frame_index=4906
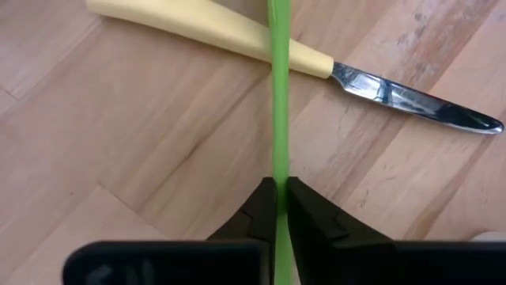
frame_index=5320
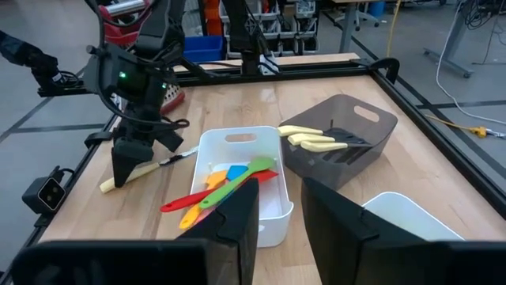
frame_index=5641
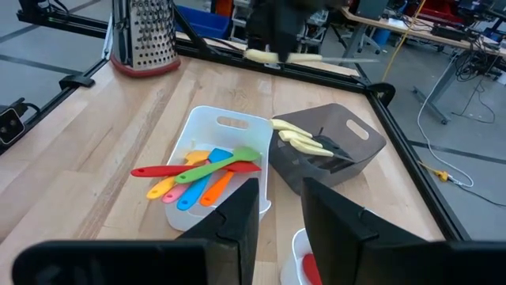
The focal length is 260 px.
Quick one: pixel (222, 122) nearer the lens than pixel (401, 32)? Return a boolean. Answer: True
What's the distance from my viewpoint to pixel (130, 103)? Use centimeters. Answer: 51.9
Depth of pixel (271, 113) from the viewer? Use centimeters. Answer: 60.5
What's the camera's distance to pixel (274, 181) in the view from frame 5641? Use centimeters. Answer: 44.2
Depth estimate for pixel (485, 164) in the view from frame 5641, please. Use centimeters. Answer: 224.0
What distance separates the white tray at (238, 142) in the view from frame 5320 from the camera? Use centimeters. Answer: 47.1
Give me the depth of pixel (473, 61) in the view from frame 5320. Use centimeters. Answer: 277.6
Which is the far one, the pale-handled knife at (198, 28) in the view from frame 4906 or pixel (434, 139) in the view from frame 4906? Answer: pixel (434, 139) in the view from frame 4906
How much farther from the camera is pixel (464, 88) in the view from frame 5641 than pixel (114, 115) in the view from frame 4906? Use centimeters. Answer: 353.3
